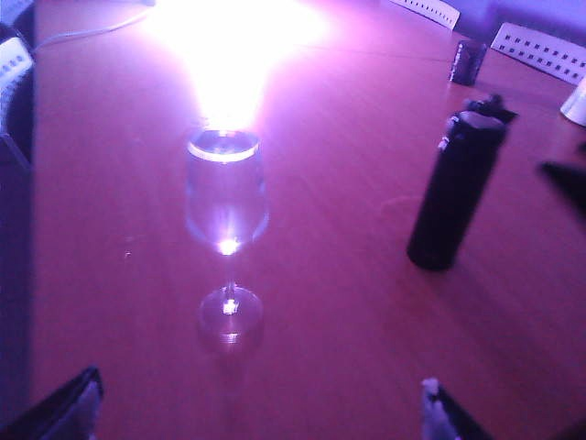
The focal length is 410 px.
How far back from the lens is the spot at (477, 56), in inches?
approx. 43.2 inches

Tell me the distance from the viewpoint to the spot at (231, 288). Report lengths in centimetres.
approx. 51.8 centimetres

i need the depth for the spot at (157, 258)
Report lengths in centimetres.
approx. 55.2 centimetres

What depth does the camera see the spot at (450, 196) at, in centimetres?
approx. 48.3 centimetres

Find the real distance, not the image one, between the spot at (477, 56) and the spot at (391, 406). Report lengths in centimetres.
approx. 99.3 centimetres

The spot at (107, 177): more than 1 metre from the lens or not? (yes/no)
no

